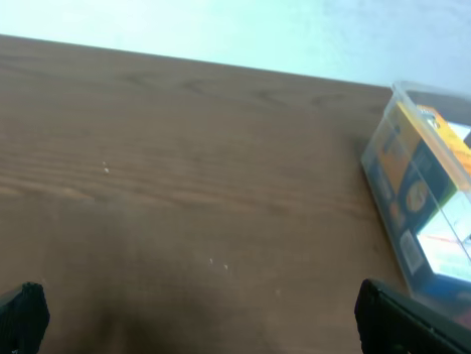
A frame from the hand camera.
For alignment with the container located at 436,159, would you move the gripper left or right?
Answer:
Right
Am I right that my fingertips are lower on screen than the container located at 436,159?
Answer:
Yes
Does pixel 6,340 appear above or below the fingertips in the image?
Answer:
Below
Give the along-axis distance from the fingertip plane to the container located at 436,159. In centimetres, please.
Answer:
Around 17 cm
